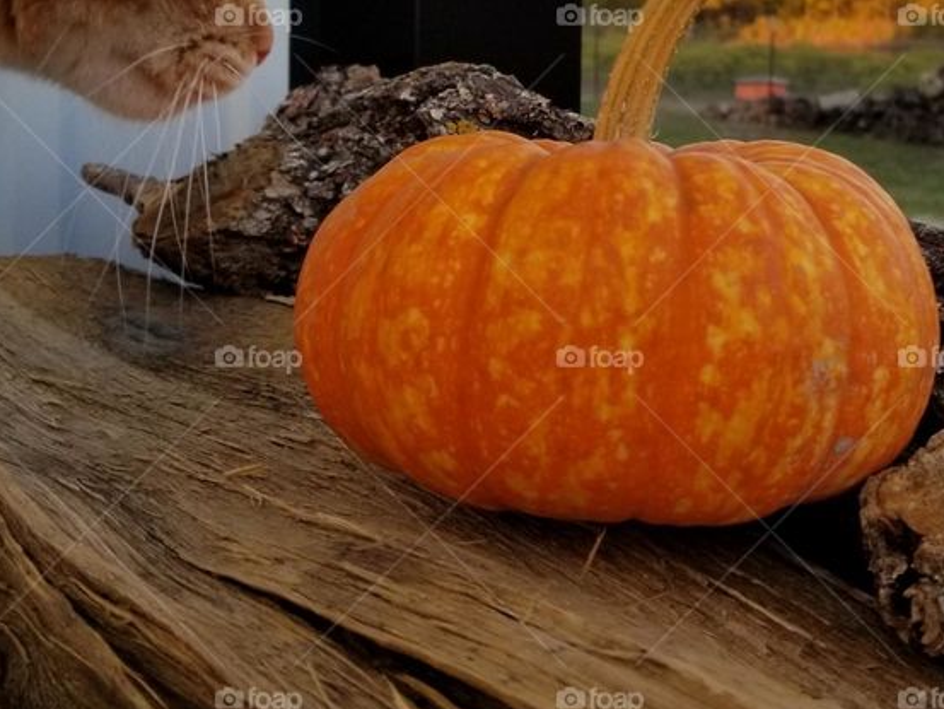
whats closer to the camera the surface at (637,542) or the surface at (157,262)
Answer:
surface at (637,542)
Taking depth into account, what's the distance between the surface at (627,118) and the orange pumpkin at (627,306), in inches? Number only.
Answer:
1.7
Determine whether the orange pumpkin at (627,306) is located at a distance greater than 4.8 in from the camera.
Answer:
Yes
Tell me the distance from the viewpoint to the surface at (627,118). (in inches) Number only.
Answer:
13.1
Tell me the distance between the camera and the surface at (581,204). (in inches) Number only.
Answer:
12.0
